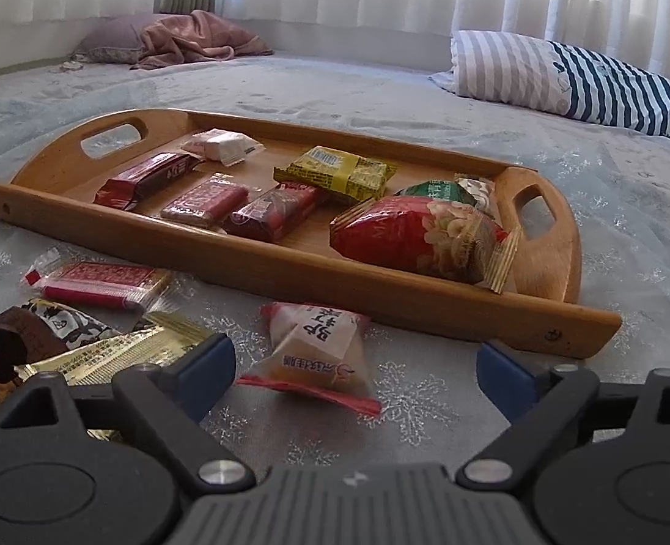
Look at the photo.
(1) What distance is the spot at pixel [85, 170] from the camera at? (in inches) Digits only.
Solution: 11.8
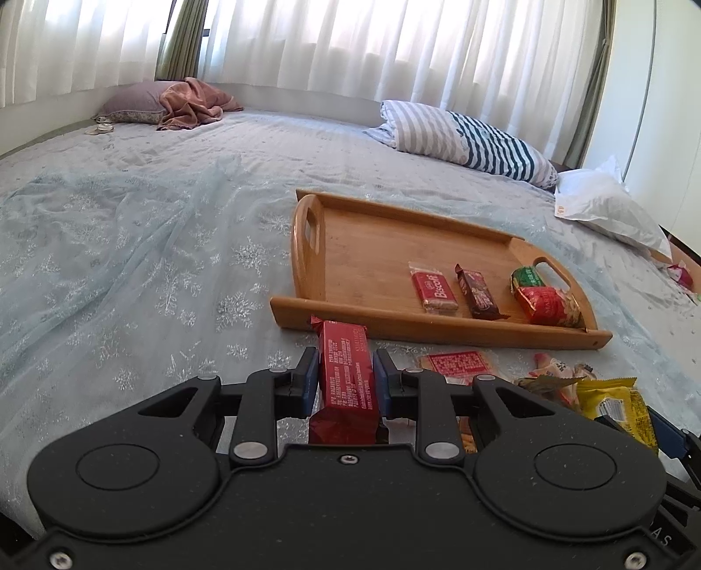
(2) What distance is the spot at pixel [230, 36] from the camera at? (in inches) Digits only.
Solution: 50.2
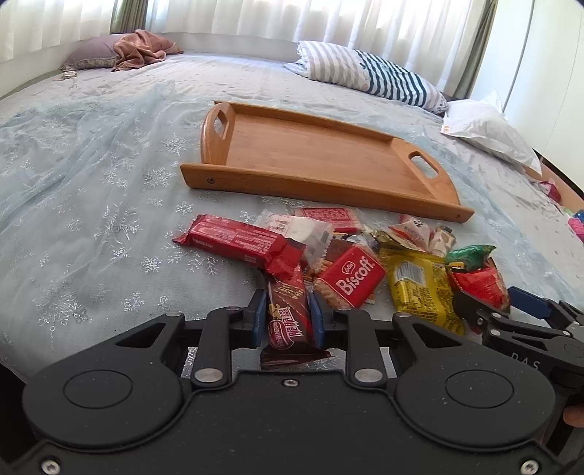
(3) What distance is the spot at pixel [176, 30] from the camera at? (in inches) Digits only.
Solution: 49.5
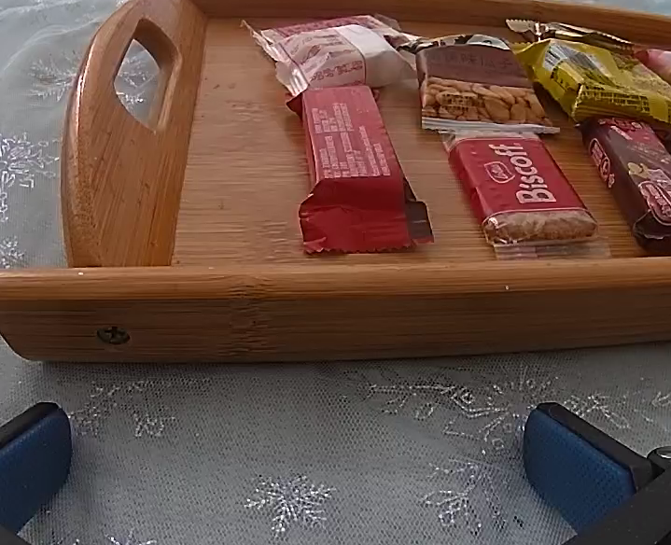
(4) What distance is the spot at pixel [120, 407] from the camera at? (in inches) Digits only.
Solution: 6.0
